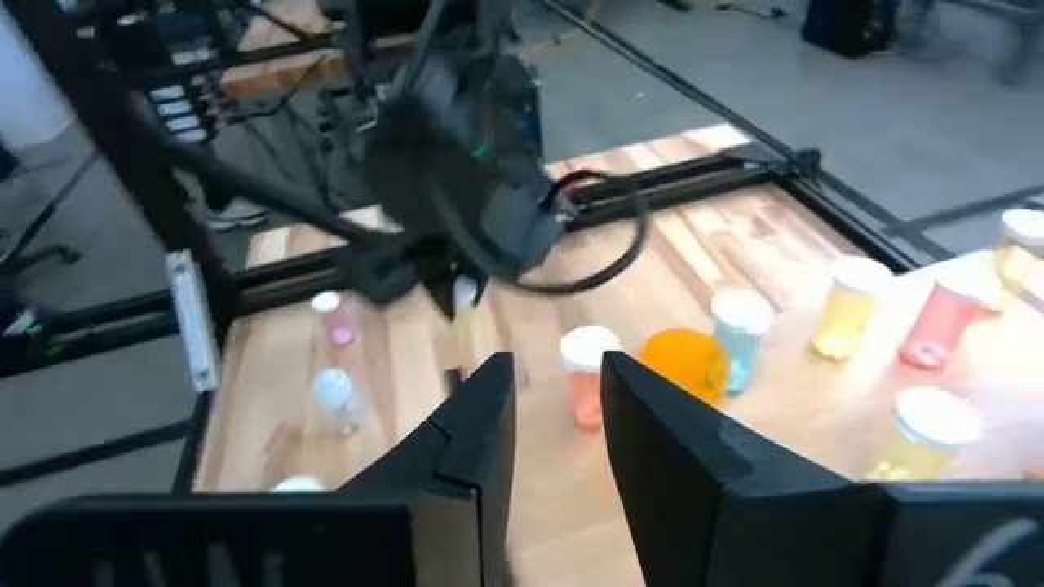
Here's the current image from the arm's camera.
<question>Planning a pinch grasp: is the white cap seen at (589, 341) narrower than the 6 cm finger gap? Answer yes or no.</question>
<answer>Yes</answer>
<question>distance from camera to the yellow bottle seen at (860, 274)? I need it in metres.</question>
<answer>0.281 m</answer>
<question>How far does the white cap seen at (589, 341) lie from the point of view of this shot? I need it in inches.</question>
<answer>10.6 in</answer>
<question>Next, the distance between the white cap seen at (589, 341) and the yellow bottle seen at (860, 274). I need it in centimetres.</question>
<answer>15.1 cm</answer>
